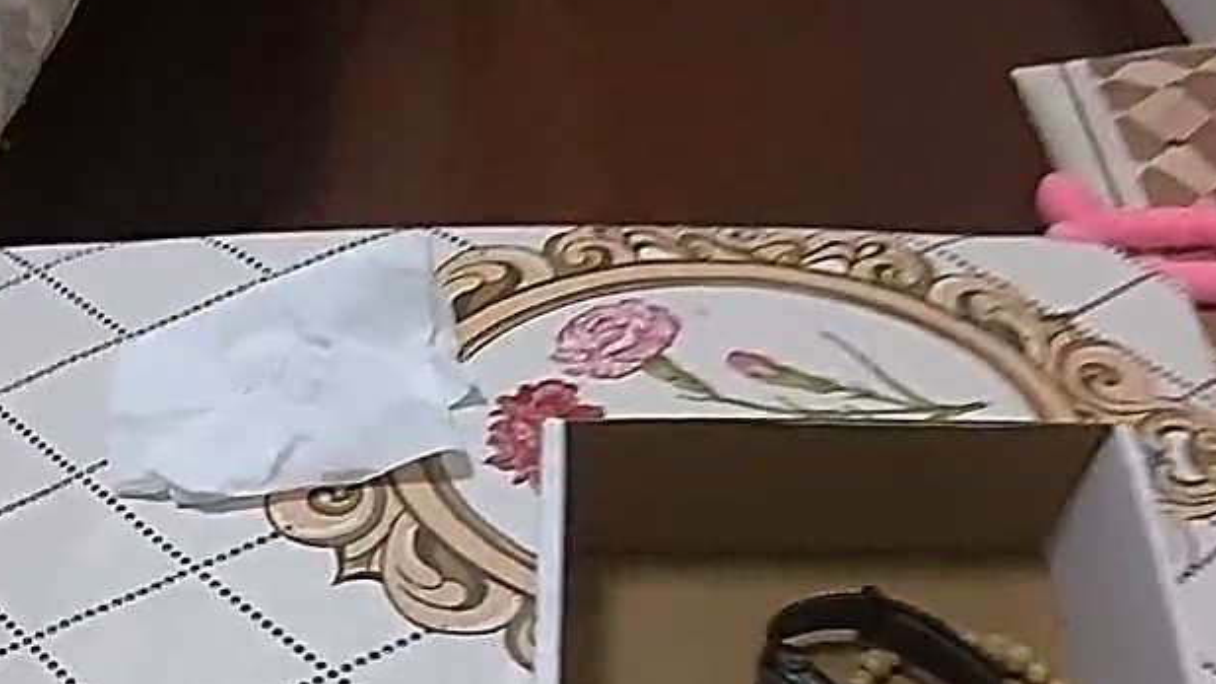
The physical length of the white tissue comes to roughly thirteen centimetres.
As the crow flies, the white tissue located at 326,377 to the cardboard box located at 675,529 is fourteen centimetres.
